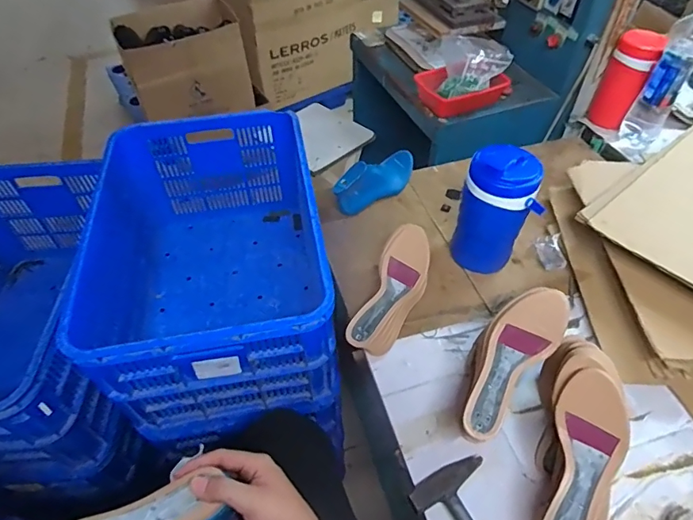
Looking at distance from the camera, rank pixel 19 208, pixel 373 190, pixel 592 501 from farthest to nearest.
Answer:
pixel 19 208 > pixel 373 190 > pixel 592 501

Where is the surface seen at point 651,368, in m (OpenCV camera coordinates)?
(0.503, 0.180, 0.762)

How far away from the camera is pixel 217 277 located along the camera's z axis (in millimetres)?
1190

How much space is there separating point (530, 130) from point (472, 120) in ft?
0.561

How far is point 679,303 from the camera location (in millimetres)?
781

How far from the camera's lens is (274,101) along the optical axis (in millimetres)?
2603

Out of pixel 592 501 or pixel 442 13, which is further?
pixel 442 13

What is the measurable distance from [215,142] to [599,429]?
3.284ft

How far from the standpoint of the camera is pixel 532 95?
1249 millimetres

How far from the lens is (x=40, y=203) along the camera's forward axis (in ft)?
4.035

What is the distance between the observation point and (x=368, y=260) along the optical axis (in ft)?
3.136

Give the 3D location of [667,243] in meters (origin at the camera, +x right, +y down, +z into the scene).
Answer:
(0.578, -0.029, 0.831)

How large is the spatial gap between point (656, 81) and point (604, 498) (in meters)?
0.949

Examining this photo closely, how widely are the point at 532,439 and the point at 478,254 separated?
339 millimetres

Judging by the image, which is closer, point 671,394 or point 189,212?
point 671,394

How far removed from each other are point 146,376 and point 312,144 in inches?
38.58

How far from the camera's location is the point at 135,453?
1090 millimetres

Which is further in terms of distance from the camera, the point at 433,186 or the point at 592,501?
the point at 433,186

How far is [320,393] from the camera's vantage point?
3.074ft

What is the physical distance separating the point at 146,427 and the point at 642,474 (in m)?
0.880

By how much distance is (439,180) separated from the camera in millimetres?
1130

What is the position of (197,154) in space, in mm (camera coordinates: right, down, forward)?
(-380, -267, 1175)

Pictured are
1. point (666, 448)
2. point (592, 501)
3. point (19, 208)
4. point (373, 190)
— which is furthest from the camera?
point (19, 208)
